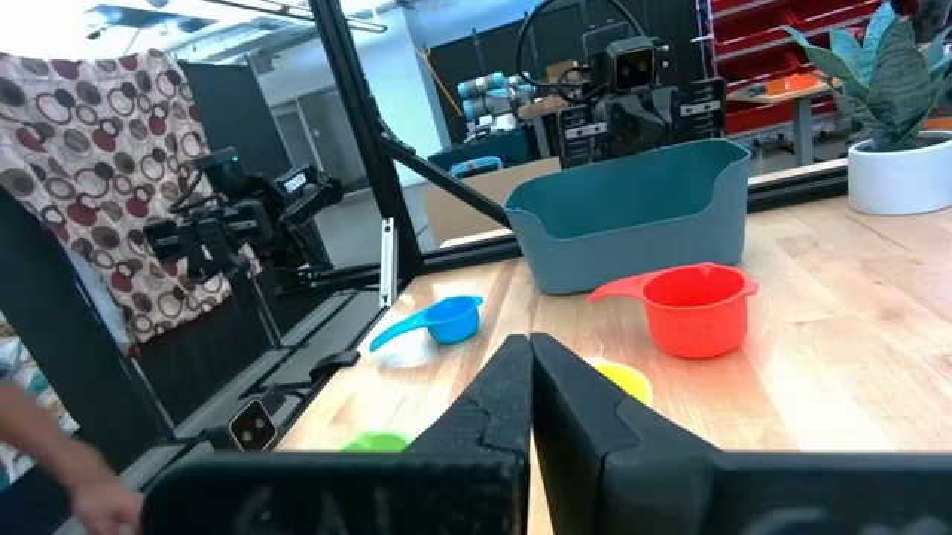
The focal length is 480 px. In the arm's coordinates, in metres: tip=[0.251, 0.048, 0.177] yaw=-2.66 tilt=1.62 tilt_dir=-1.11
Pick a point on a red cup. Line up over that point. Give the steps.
Red cup: pixel (699, 324)
Spot straight below the gripper: below the picture
Error right in the picture ≈ 0.132 m
Error up in the picture ≈ 0.249 m
Picture right, in the arm's axes = (cos(yaw), sin(yaw)) = (cos(-2.66), sin(-2.66)) = (-0.886, -0.463)
Picture up, in the arm's axes = (-sin(yaw), cos(yaw)) = (0.463, -0.886)
Move = error right * picture right + error up * picture up = 0.132 * (-0.886, -0.463) + 0.249 * (0.463, -0.886) = (-0.002, -0.282) m
New position = tip + move = (0.251, 0.048) + (-0.002, -0.282) = (0.249, -0.234) m
Length of the move = sqrt((-0.002)^2 + (-0.282)^2) = 0.282 m
Already lined up (within 0.02 m)? 0.282 >= 0.02, so no
